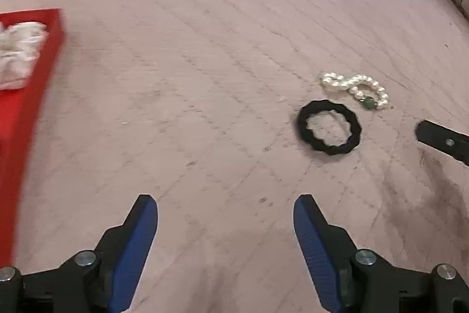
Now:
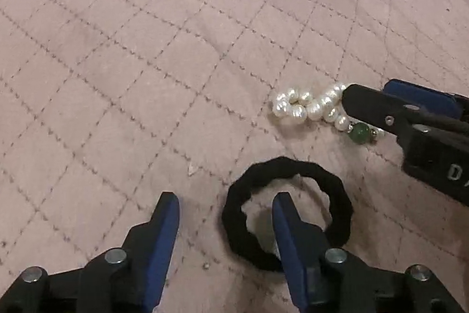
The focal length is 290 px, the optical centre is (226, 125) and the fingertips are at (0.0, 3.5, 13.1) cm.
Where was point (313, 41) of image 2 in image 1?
[347, 53]
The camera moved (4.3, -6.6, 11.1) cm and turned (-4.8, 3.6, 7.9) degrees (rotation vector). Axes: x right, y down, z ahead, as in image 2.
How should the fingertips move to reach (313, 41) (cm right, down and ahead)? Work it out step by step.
In image 1: (347, 53)
Lens distortion: too large to triangulate
Estimated depth ≈ 18.7 cm
Right of the camera ≈ 6.0 cm
Down from the camera ≈ -5.8 cm
From the fingertips = (right, down, depth) - fingertips = (6.0, -5.8, 18.7) - (0.0, 3.5, 13.1) = (6.0, -9.3, 5.6) cm
Between the fingers? no
